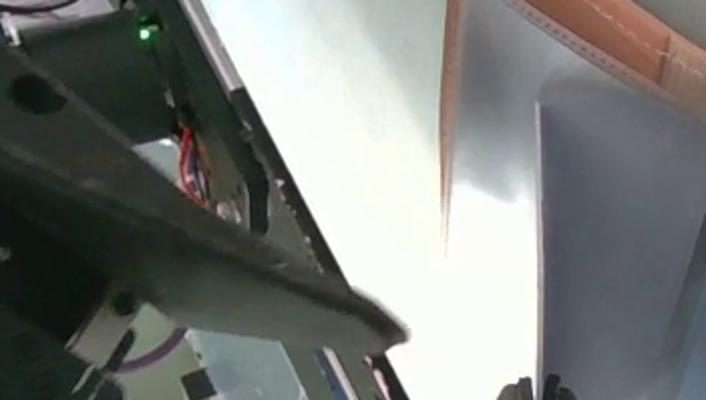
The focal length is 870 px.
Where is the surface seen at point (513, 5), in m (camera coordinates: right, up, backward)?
(0.029, 0.034, -0.155)

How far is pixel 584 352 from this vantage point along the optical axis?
151 mm

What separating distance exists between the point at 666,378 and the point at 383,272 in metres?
0.16

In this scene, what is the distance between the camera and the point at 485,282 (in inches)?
8.56

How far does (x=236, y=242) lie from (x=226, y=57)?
0.24 metres

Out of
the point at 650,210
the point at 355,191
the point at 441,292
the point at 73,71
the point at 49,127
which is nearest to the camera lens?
the point at 650,210

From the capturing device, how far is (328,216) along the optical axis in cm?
33.3

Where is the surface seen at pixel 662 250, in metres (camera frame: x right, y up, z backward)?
(0.050, -0.008, -0.135)

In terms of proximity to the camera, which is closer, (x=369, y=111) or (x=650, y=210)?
(x=650, y=210)

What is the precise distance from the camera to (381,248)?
0.954 ft

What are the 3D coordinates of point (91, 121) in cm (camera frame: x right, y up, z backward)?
(-4.8, 1.4, -18.3)

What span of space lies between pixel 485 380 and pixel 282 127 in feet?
0.50

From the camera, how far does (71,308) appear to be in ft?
0.70

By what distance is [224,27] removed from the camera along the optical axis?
38.9cm

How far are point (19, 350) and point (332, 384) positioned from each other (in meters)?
0.22

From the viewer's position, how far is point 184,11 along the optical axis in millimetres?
431

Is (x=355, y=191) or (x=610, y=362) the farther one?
(x=355, y=191)

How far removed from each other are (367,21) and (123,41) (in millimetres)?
225

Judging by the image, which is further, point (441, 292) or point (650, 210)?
point (441, 292)

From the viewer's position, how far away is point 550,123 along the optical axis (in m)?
0.15

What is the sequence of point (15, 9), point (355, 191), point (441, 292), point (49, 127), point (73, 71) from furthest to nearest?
1. point (15, 9)
2. point (73, 71)
3. point (355, 191)
4. point (441, 292)
5. point (49, 127)

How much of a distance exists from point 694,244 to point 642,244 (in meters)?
0.01

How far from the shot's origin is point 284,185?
378 mm
